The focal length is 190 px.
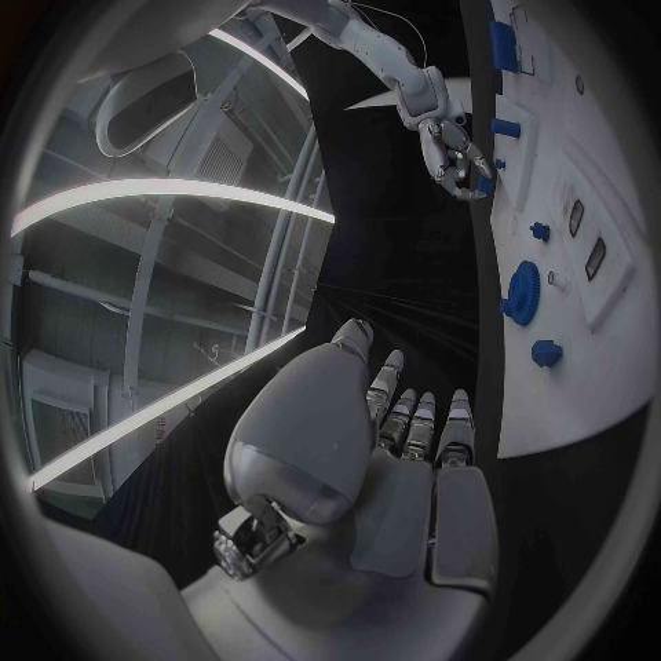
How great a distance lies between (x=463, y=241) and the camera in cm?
102.2

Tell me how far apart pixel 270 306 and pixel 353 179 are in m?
1.400

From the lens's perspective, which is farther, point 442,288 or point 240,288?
point 240,288

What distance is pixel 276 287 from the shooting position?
2141 millimetres

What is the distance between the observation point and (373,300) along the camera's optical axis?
1187 millimetres

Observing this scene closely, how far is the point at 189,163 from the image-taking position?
1.386 m

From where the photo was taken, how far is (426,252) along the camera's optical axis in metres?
1.153

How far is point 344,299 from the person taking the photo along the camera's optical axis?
4.260 feet

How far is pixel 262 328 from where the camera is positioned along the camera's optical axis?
2150 mm

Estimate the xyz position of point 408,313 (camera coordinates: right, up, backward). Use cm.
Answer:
(43.0, 8.5, -104.2)

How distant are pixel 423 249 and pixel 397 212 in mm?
394

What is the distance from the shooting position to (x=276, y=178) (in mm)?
2224

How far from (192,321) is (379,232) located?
6.631ft

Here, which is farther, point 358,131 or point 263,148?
point 263,148

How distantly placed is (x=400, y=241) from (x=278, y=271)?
1426 millimetres

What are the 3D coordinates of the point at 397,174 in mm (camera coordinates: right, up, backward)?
(475, 944, -1183)

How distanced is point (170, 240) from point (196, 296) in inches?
22.52

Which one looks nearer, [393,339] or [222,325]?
[393,339]

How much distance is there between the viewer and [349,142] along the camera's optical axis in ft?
4.036

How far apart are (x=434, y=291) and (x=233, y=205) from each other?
2.206m

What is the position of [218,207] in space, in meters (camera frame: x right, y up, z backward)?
(-1.308, 1.130, -1.732)
